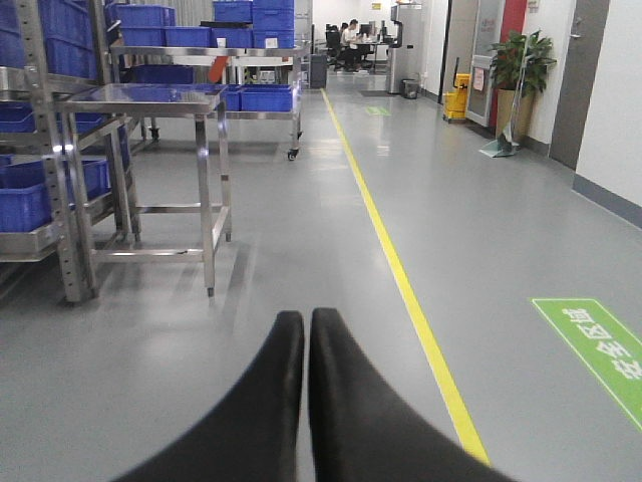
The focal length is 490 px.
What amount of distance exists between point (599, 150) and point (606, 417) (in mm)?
2216

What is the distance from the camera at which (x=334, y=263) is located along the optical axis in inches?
91.19

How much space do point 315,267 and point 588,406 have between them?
117.2cm

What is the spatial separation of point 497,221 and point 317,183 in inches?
48.86

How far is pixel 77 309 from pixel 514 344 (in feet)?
5.268

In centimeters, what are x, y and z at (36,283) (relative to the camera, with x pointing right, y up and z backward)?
(-114.7, -27.1, -209.7)

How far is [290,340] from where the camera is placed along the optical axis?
0.325ft

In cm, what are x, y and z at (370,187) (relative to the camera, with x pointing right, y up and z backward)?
(41.4, 21.8, -343.0)

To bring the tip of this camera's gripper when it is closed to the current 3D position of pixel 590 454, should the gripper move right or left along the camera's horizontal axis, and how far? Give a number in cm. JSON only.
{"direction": "right", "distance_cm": 71.9}

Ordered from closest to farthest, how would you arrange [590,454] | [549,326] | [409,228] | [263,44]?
1. [590,454]
2. [549,326]
3. [409,228]
4. [263,44]

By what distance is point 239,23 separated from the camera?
13.323 ft

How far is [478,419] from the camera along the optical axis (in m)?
1.401

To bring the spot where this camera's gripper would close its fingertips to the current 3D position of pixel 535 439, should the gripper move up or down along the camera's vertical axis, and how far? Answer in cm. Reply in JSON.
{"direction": "down", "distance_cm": 55.8}

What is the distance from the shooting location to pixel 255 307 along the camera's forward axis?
1.934m

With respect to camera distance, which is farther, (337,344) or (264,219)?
(264,219)

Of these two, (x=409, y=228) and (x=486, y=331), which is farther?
(x=409, y=228)

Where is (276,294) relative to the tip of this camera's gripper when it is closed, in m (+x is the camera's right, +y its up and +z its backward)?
(-0.141, -0.280, -1.910)

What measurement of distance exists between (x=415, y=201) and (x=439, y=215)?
0.877 ft

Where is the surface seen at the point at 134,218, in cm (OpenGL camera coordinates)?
(-88.0, 0.2, -249.8)

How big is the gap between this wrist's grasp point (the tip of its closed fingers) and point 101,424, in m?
1.466

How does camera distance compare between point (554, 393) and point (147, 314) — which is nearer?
point (554, 393)

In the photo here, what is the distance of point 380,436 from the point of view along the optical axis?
0.226ft

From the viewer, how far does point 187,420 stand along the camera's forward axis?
1.381m

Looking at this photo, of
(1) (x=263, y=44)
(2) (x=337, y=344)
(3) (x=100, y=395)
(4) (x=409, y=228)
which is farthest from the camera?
(1) (x=263, y=44)

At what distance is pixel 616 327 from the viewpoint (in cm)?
184.8

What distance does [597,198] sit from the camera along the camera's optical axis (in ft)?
10.364

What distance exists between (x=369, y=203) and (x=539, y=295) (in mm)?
1275
